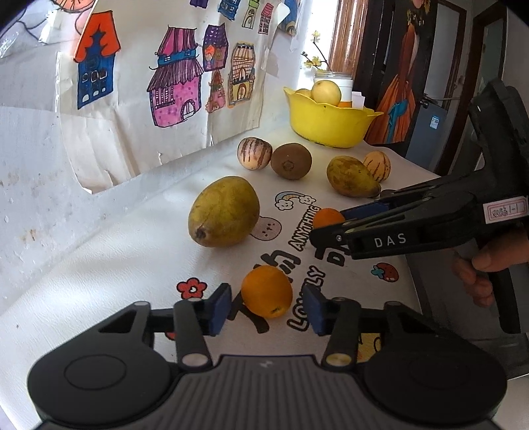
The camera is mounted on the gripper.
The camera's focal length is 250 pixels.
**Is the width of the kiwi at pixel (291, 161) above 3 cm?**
Yes.

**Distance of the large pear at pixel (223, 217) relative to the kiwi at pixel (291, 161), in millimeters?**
approx 165 mm

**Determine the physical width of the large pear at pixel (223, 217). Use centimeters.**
Somewhere near 6.5 cm.

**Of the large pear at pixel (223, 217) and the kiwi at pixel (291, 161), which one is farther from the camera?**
The kiwi is farther.

